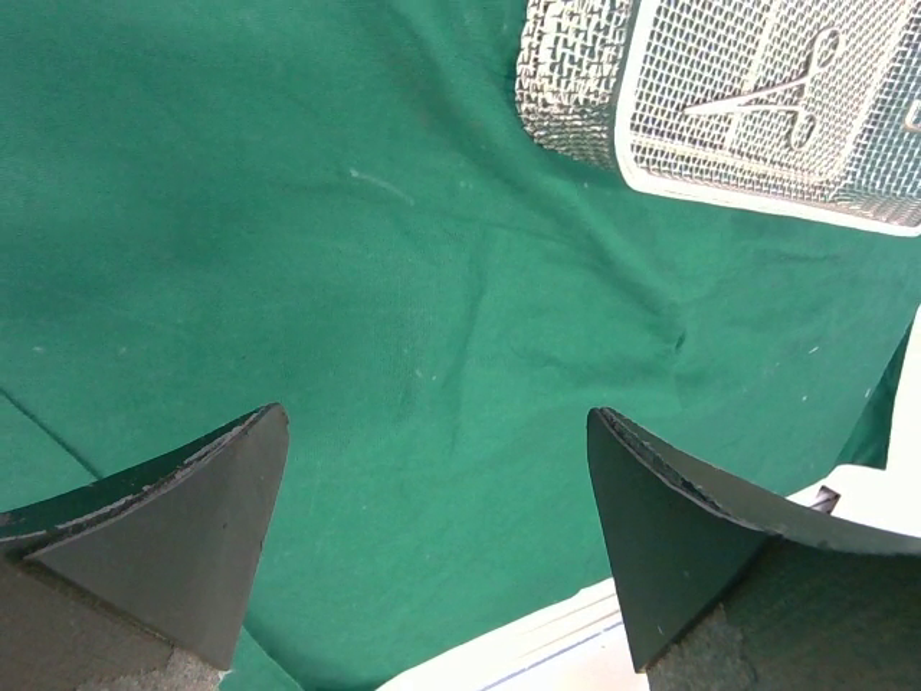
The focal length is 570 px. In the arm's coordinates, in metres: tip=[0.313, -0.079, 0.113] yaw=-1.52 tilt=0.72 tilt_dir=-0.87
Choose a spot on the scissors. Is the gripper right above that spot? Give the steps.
Scissors: pixel (826, 43)
Spot straight below the gripper: (308, 303)
Gap right in the picture ≈ 0.328 m
Gap up in the picture ≈ 0.093 m
Picture right, in the arm's axes = (cos(yaw), sin(yaw)) = (cos(-1.52), sin(-1.52)) = (0.051, -0.999)
Picture up, in the arm's axes = (-sin(yaw), cos(yaw)) = (0.999, 0.051)
Move = gap right * picture right + gap up * picture up = 0.328 * (0.051, -0.999) + 0.093 * (0.999, 0.051) = (0.110, -0.323) m
New position = tip + move = (0.313, -0.079) + (0.110, -0.323) = (0.423, -0.402) m
Distance to move = sqrt(0.110^2 + (-0.323)^2) = 0.341 m
Lined up (within 0.02 m)? 0.341 >= 0.02, so no
